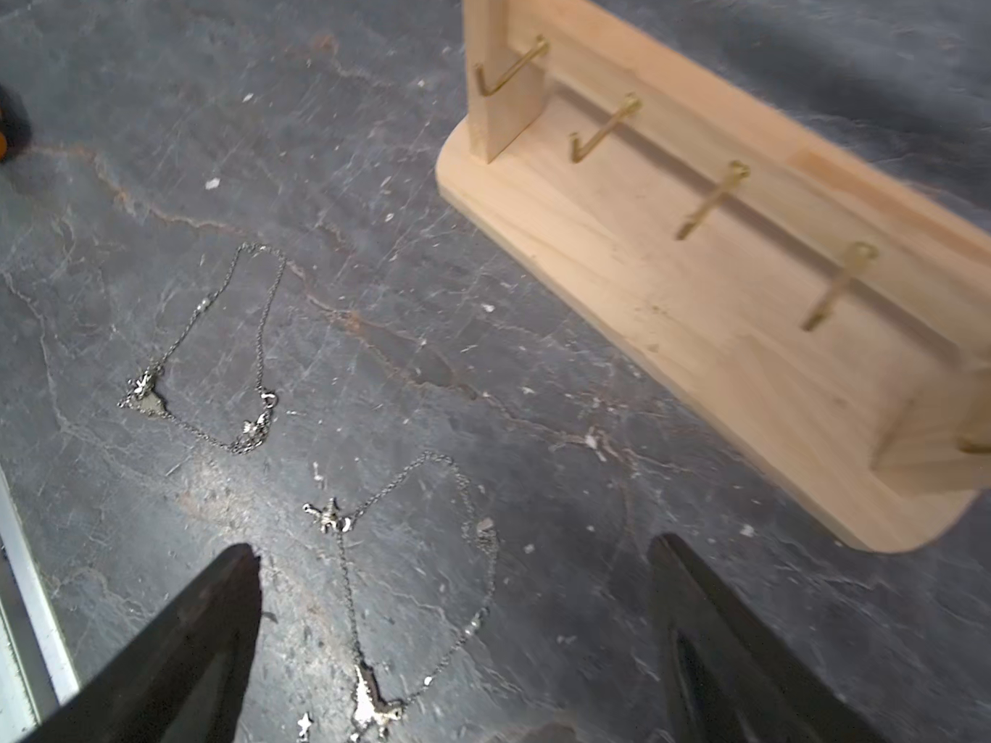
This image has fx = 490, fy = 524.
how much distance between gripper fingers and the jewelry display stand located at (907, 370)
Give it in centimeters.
21.7 cm.
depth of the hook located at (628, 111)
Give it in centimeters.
17.1 cm.
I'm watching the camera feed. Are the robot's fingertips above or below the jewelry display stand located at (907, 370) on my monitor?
Below.
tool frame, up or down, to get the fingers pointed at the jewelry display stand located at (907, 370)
Down.
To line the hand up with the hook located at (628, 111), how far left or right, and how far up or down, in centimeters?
6.1 cm right, then 6.9 cm up.
